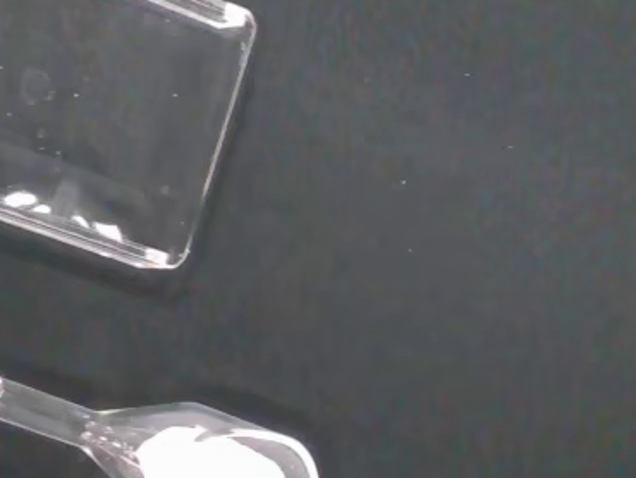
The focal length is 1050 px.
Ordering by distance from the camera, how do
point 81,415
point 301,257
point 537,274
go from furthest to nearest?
1. point 537,274
2. point 301,257
3. point 81,415

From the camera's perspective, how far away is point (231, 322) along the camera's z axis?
1.101 ft

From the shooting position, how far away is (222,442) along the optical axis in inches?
12.18

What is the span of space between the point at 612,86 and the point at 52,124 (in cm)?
21.2

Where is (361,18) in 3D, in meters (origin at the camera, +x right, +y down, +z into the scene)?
(0.016, -0.080, 0.381)

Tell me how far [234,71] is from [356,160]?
0.171 ft

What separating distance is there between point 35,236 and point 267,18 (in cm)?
11.4

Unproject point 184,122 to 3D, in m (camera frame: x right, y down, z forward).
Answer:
(-0.044, -0.039, 0.348)

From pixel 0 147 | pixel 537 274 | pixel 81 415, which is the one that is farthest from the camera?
pixel 537 274

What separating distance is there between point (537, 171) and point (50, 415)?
195mm

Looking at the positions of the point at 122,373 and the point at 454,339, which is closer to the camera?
the point at 122,373

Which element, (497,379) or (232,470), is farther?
(497,379)

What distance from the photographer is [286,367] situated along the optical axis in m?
0.338

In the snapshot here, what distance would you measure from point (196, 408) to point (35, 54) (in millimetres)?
127

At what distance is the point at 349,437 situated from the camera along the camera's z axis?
0.338 metres

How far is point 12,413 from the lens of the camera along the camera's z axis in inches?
11.86

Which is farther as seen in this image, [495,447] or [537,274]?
[537,274]

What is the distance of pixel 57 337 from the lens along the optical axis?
31.6cm

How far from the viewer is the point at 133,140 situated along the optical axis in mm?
340

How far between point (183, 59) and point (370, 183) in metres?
0.077

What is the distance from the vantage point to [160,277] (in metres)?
0.332

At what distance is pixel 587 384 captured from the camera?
0.372 m

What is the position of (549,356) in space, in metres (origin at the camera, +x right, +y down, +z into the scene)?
(0.080, 0.041, 0.370)
